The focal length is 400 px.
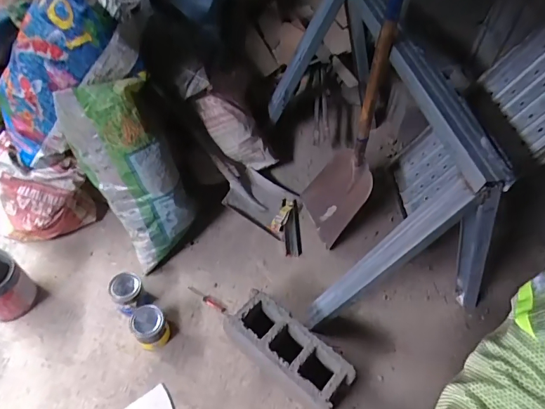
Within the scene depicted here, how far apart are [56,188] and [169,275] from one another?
0.495 metres

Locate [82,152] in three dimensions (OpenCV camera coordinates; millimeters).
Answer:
(-601, -166, 1279)

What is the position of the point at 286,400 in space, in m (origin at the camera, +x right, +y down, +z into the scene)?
(0.044, 0.594, 1.227)

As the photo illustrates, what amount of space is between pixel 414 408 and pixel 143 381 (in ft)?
2.736

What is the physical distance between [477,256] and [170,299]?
98.0 centimetres

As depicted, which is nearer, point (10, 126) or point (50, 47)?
point (50, 47)

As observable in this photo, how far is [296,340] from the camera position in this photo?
3.852 feet

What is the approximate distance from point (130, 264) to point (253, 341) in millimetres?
581

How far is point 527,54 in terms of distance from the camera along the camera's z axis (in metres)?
1.238

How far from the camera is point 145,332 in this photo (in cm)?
122.2

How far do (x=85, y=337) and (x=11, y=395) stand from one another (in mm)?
241

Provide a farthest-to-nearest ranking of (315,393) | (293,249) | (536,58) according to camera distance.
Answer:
(293,249) → (536,58) → (315,393)

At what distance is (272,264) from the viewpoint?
1.502 metres

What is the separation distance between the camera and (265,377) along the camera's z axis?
1.256 meters

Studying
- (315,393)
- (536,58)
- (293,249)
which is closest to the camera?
(315,393)

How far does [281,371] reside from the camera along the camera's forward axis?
1120 millimetres

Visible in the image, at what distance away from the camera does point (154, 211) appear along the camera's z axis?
1.371 meters

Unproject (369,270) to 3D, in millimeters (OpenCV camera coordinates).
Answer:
(267, 180, 1109)

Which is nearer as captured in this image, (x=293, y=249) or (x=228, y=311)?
(x=228, y=311)

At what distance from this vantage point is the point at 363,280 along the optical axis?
3.723 ft

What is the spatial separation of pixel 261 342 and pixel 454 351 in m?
0.667

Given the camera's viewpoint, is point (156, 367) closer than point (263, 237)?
Yes

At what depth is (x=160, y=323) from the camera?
4.034 ft
